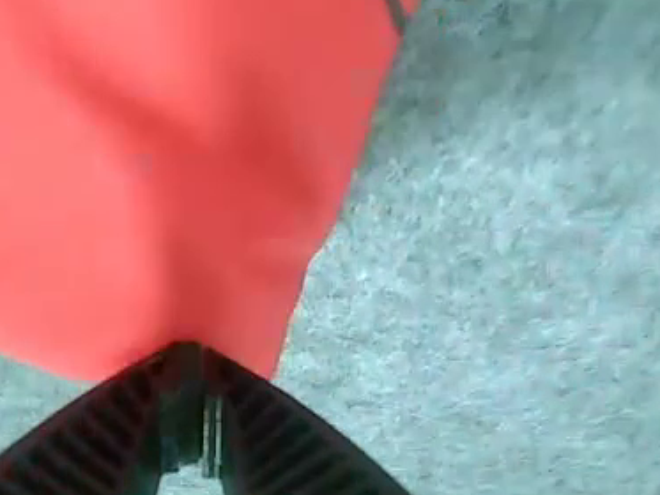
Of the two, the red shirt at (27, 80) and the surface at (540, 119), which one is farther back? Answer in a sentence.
The surface at (540, 119) is further.
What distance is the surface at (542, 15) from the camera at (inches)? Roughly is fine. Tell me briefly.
Roughly 5 in from the viewpoint.
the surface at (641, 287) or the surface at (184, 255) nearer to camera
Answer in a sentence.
The surface at (184, 255) is nearer the lens.
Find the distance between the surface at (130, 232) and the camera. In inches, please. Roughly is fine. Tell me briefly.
5 in.
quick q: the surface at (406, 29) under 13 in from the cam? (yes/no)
yes
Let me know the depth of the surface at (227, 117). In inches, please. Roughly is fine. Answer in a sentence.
I'd estimate 5 in.
